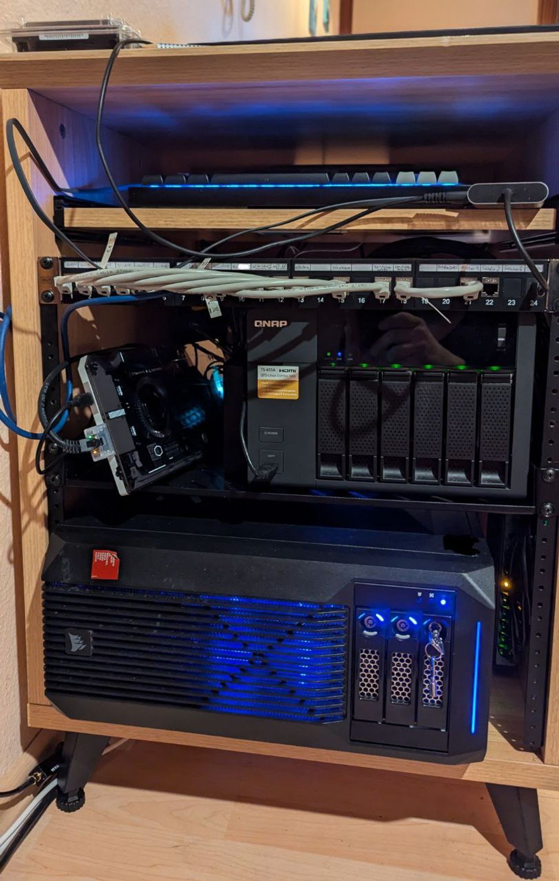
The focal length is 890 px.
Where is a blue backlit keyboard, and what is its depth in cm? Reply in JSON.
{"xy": [293, 187], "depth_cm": 86.7}
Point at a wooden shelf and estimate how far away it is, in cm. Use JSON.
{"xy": [311, 222], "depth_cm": 83.9}
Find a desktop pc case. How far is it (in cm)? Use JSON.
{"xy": [276, 633], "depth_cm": 85.6}
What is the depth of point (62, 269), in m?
0.868
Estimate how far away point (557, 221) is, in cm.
81.5
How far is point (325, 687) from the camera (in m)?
0.860
